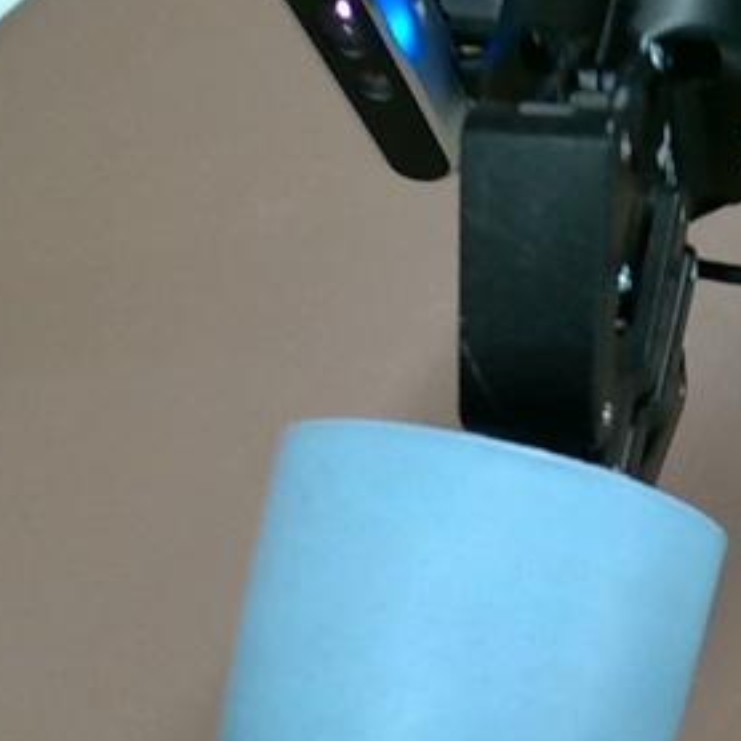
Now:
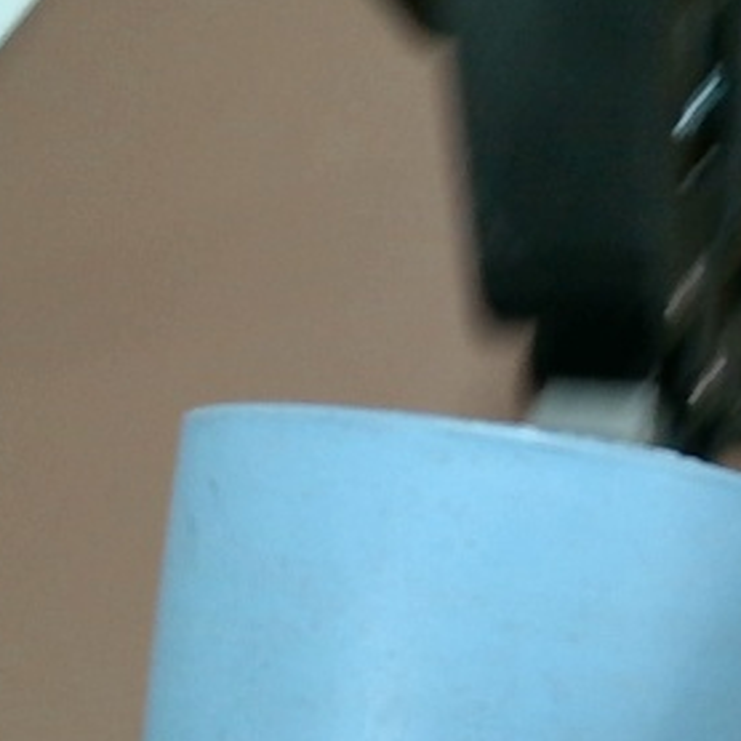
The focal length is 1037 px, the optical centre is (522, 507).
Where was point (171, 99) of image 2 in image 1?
[112, 144]
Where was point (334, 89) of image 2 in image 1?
[269, 157]
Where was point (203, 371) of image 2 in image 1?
[116, 400]
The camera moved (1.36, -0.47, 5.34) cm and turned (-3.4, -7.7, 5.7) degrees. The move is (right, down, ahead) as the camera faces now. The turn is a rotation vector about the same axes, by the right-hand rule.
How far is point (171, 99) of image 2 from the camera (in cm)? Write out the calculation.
In image 1: (112, 144)
Lens distortion: small
Corrected for the turn = (112, 144) rotated by (3.4, 7.7, -5.7) degrees = (223, 127)
Shift in x = 223 - 171 = 52 px
Pixels from centre = 223 - 522 = -299 px
Depth = (focal length · move right - pixels from centre · move ahead) / shift = (1037 · 1.36 - (-299) · 5.34) / 52 = (1410.32 - (-1596.66)) / 52 = 3006.98 / 52 = 57.8 cm
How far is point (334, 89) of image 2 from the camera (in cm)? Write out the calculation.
In image 1: (269, 157)
Lens distortion: small
Corrected for the turn = (269, 157) rotated by (3.4, 7.7, -5.7) degrees = (373, 117)
Shift in x = 373 - 334 = 39 px
Pixels from centre = 373 - 522 = -149 px
Depth = (focal length · move right - pixels from centre · move ahead) / shift = (1037 · 1.36 - (-149) · 5.34) / 39 = (1410.32 - (-795.66)) / 39 = 2205.98 / 39 = 56.6 cm
